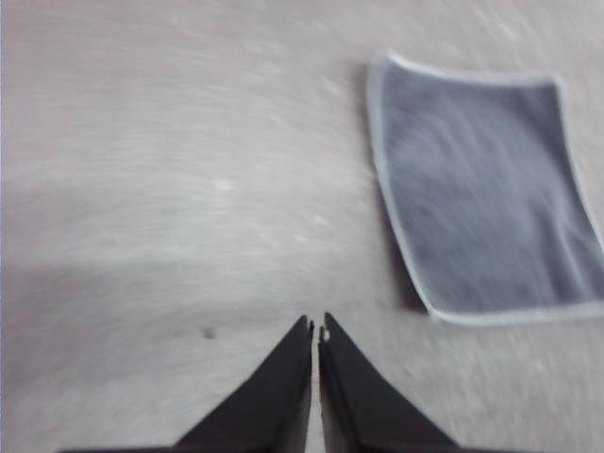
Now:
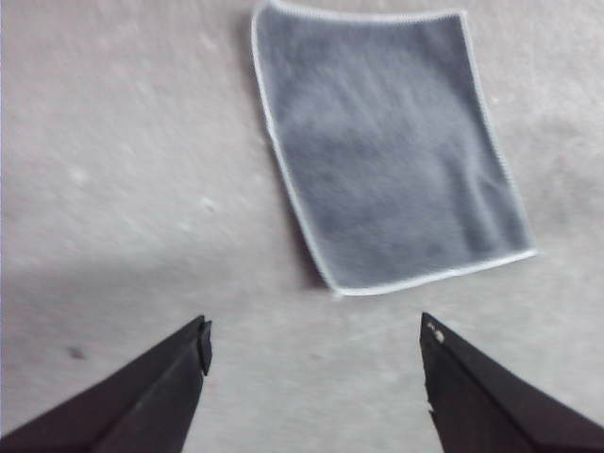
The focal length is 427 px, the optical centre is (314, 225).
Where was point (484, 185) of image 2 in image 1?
[572, 238]
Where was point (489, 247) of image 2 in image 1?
[574, 296]
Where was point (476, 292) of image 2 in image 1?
[561, 339]
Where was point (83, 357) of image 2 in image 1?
[213, 337]
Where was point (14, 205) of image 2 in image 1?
[173, 203]
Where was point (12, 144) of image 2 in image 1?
[175, 154]
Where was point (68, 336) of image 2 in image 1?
[204, 317]
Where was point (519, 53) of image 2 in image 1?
out of view
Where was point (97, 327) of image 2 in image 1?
[227, 314]
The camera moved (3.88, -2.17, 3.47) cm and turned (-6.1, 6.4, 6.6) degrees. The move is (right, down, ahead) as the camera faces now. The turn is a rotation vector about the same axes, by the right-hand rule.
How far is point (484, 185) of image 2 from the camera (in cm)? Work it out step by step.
In image 1: (572, 238)
Lens distortion: small
Corrected for the turn = (572, 238) rotated by (6.1, -6.4, -6.6) degrees = (509, 167)
Shift in x = 509 - 484 = 25 px
Pixels from centre = 509 - 314 = 195 px
Depth = (focal length * move right - pixels from centre * move ahead) / shift = (427 * 3.88 - 195 * 3.47) / 25 = (1656.76 - 676.65) / 25 = 980.11 / 25 = 39.2 cm
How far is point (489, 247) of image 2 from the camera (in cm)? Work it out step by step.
In image 1: (574, 296)
Lens distortion: small
Corrected for the turn = (574, 296) rotated by (6.1, -6.4, -6.6) degrees = (514, 222)
Shift in x = 514 - 489 = 25 px
Pixels from centre = 514 - 314 = 200 px
Depth = (focal length * move right - pixels from centre * move ahead) / shift = (427 * 3.88 - 200 * 3.47) / 25 = (1656.76 - 694) / 25 = 962.76 / 25 = 38.5 cm
